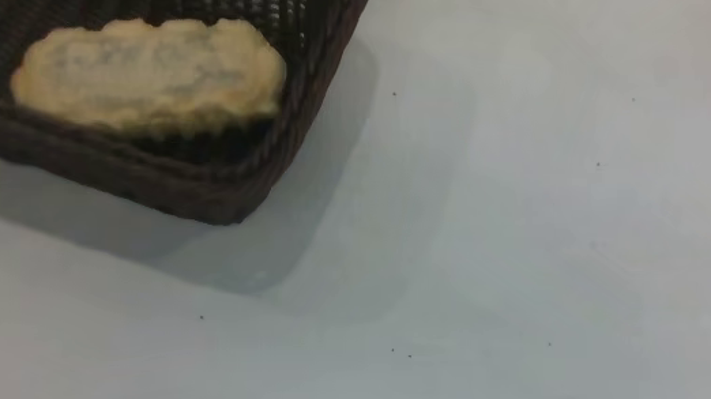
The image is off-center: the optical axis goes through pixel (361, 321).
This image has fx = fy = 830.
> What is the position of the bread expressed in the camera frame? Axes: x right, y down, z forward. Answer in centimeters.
-9.7, -13.5, 45.9
